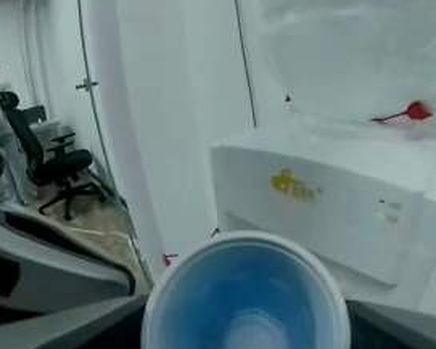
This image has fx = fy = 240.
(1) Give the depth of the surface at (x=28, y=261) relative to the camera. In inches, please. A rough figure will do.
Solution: 4 in
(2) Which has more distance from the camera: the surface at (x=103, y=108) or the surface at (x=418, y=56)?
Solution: the surface at (x=103, y=108)
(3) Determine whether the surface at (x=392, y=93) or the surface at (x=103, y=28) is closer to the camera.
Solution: the surface at (x=392, y=93)
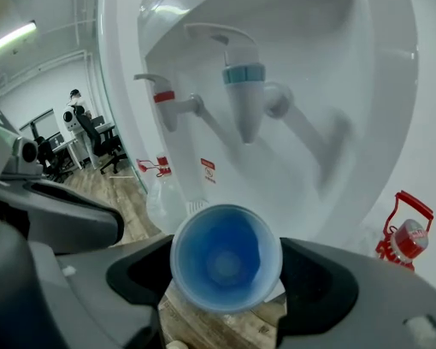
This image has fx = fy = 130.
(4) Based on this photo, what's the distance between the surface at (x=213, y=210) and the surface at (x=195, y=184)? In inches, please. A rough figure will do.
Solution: 7 in
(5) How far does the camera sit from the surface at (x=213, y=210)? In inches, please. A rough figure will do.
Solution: 4 in
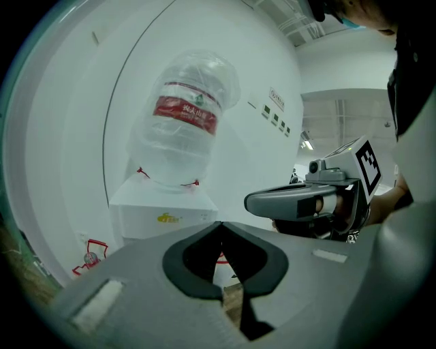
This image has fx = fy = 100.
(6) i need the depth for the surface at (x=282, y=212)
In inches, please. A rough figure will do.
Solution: 4 in
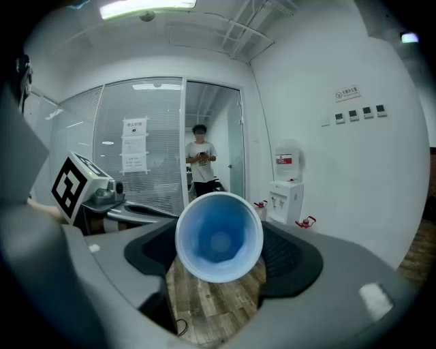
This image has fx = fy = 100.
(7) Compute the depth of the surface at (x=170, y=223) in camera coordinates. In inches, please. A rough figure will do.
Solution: 3 in
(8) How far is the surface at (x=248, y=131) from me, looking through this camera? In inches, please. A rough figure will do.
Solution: 59 in
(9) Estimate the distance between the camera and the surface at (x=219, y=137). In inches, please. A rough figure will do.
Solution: 119 in
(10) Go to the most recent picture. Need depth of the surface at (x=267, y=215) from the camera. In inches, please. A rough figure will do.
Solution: 45 in
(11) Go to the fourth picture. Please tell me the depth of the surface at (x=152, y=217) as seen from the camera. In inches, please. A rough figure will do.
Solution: 5 in
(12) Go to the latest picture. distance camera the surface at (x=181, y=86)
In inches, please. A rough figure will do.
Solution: 43 in
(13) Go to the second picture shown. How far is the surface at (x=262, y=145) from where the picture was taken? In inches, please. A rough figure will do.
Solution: 5 in
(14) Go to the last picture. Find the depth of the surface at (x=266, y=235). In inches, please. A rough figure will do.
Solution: 3 in
